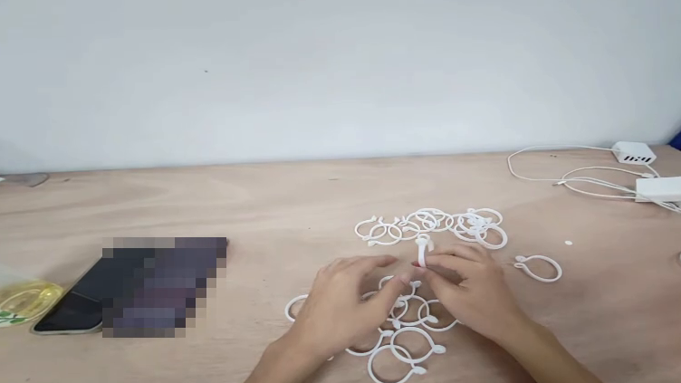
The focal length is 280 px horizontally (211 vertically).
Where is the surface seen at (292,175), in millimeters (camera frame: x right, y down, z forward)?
(-87, -36, 563)

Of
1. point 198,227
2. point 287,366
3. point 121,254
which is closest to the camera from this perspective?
point 287,366

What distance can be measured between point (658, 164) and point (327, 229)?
66.9cm

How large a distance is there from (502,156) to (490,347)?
1.567 ft

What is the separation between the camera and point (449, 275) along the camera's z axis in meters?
0.254

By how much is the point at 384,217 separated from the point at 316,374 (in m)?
0.271

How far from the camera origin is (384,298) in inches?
9.18

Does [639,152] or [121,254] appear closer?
[121,254]

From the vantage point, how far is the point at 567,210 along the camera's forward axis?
39.2 cm

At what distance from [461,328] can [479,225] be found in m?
0.190

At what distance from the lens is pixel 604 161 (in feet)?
1.627

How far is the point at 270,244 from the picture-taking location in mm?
410

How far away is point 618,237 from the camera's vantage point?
0.332 meters

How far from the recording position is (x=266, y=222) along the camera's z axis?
45.0cm

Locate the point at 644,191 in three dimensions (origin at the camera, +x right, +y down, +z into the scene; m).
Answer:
(0.473, -0.002, 0.375)

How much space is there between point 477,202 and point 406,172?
0.159 metres

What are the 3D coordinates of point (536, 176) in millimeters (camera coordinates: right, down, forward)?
(363, -38, 481)

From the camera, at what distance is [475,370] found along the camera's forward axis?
0.710ft

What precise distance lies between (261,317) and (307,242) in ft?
0.453

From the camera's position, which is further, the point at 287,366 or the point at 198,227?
the point at 198,227

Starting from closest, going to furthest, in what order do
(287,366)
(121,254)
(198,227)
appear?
(287,366) → (121,254) → (198,227)

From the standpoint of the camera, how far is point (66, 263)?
0.428 meters

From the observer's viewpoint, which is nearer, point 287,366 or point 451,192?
point 287,366
